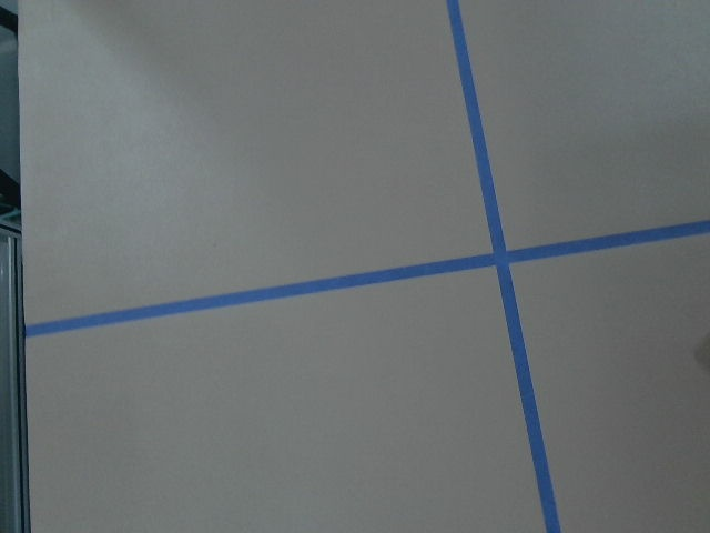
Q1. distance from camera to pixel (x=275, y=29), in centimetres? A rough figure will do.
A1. approximately 47 cm

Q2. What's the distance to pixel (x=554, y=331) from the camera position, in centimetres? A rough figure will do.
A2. approximately 40 cm

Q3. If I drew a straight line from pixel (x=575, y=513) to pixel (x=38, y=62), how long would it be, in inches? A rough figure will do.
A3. approximately 24 in

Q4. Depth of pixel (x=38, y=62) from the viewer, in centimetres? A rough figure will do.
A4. approximately 50 cm

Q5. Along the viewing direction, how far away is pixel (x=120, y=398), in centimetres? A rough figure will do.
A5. approximately 43 cm

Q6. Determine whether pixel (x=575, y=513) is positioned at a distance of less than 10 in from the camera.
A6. no

